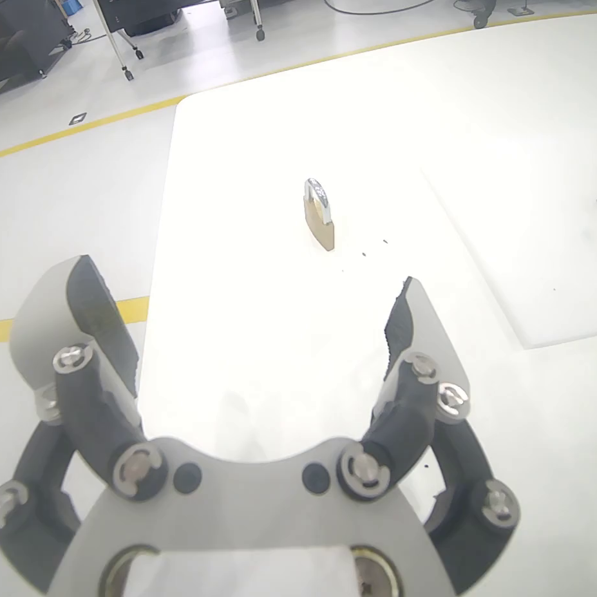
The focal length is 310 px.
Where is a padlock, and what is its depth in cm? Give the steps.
Location: (320, 213)
Edges: (310, 178), (325, 249)
Span in the image = sqrt((325 - 310)**2 + (249 - 178)**2) = 73 px
Physical span ~ 6.4 cm
Distance = focal length * physical span / span in the image = 310 * 6.4 / 73 = 27.2 cm
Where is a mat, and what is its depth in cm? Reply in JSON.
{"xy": [565, 262], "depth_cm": 22.7}
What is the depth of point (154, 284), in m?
0.299
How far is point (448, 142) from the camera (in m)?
0.320
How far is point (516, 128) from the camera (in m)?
0.311
